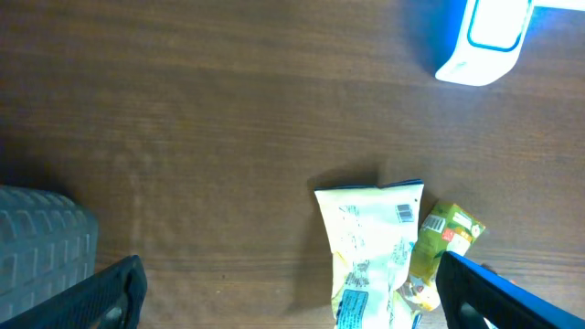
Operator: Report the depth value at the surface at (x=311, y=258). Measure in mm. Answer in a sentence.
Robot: The depth of the surface at (x=311, y=258) is 397mm.
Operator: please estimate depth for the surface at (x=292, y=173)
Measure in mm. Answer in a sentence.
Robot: The estimated depth of the surface at (x=292, y=173) from the camera is 405mm.
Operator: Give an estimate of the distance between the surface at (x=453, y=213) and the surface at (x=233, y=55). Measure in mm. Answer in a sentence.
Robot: The surface at (x=453, y=213) and the surface at (x=233, y=55) sit about 361mm from each other.
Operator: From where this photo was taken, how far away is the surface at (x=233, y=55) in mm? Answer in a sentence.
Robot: The distance from the camera to the surface at (x=233, y=55) is 410mm.
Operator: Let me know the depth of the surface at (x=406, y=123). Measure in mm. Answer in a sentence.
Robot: By my estimate, the surface at (x=406, y=123) is 430mm from the camera.
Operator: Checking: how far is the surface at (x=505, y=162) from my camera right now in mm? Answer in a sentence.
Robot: By my estimate, the surface at (x=505, y=162) is 443mm from the camera.
